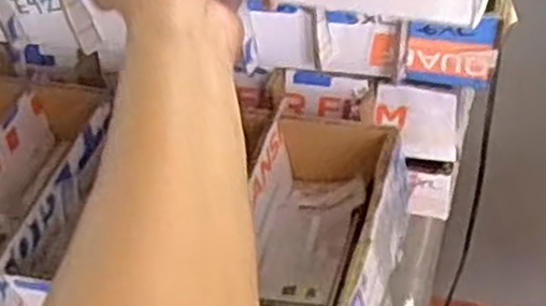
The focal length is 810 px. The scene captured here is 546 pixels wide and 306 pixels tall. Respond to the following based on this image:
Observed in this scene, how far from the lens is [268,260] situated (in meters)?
0.58

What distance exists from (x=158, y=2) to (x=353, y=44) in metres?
0.19

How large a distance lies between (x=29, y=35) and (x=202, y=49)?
0.941 ft

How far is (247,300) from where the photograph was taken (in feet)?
1.19

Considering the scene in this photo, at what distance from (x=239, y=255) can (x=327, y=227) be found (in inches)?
8.46

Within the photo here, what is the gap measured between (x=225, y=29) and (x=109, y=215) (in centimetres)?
13.4

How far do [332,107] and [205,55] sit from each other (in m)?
0.22

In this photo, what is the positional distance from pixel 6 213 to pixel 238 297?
33.3 cm

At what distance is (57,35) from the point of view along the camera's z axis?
665mm

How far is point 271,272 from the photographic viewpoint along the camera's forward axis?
57.5 centimetres

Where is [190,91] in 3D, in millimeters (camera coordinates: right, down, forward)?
(-39, -31, 407)

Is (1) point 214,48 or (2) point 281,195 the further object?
(2) point 281,195

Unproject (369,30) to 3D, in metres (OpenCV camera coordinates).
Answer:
(0.067, -0.086, 0.559)

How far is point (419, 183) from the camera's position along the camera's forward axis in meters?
0.67

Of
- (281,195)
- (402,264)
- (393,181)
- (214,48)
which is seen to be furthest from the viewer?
(402,264)

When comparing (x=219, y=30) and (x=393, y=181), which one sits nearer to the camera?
(x=219, y=30)

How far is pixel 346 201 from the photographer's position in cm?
59.6

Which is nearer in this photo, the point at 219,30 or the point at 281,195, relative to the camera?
the point at 219,30

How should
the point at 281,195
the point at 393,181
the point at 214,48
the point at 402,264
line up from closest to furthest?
the point at 214,48 < the point at 393,181 < the point at 281,195 < the point at 402,264

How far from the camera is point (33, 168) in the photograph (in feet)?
2.16

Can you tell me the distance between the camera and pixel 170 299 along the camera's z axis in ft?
1.10

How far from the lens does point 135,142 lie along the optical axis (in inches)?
15.17

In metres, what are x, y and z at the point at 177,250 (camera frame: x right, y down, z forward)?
(-0.038, 0.040, 0.354)
